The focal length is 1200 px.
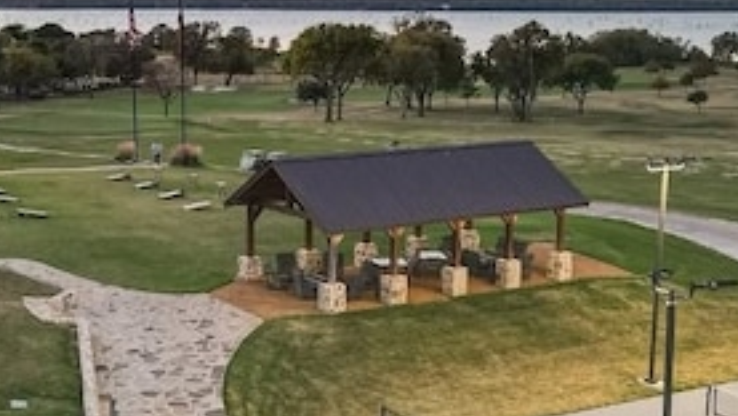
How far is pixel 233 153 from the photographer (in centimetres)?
6418

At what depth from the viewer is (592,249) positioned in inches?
1682

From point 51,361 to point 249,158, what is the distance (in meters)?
30.2

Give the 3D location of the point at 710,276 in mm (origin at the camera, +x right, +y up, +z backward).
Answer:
(11643, -2353, -42461)

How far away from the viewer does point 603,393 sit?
32.3m

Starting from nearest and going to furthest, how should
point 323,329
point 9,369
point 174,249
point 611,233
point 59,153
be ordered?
point 9,369
point 323,329
point 174,249
point 611,233
point 59,153

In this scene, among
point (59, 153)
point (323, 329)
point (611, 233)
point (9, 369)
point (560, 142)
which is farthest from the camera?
point (560, 142)

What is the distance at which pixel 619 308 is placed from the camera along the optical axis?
3737 centimetres

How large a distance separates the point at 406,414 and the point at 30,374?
9.31m

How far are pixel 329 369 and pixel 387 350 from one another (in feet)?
7.72

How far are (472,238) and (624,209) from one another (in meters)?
13.7

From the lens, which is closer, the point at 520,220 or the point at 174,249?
the point at 174,249

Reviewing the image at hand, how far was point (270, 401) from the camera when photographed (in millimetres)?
27347

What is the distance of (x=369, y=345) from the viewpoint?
32.0 meters

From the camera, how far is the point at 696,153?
76466 millimetres

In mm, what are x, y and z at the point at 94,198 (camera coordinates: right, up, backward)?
(-10679, 365, -46057)

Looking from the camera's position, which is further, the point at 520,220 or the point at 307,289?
the point at 520,220

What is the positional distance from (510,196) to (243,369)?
12017mm

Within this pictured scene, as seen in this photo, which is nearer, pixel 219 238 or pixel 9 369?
pixel 9 369

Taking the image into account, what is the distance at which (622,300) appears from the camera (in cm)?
3786

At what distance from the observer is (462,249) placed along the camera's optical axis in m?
38.6

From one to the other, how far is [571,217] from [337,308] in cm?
1637

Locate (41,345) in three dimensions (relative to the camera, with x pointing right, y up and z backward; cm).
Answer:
(-762, -319, -2736)
